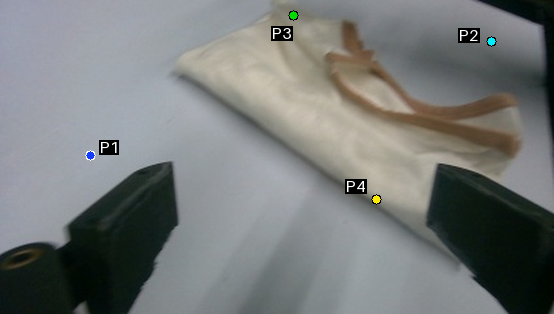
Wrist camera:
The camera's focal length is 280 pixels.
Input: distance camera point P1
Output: The distance from the camera to point P1 is 16.4 centimeters.
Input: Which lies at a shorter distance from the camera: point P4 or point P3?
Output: Of point P4 and point P3, the camera is closer to point P4.
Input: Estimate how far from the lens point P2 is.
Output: The estimated depth of point P2 from the camera is 33.3 centimeters.
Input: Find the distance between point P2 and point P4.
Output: The distance of point P2 from point P4 is about 30.5 centimeters.
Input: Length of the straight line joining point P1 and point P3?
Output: A straight line from point P1 to point P3 would be 19.5 centimeters long.
